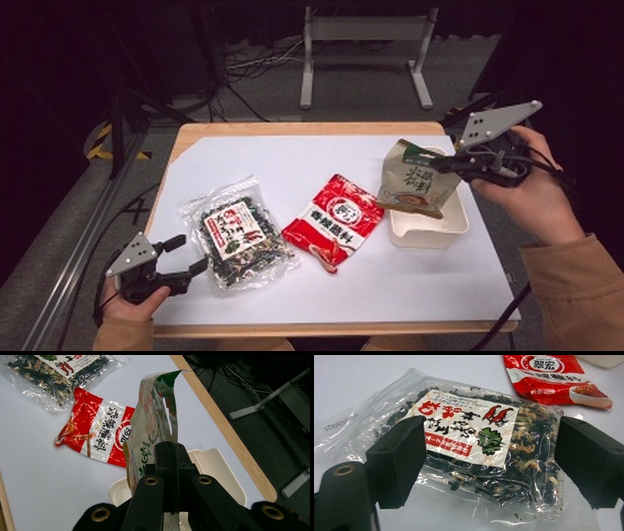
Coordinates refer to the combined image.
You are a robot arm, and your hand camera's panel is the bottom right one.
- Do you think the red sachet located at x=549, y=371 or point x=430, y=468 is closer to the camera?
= point x=430, y=468
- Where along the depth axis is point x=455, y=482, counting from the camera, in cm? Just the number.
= 16.9
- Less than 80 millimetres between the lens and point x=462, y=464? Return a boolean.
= False
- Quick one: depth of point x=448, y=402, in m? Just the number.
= 0.242
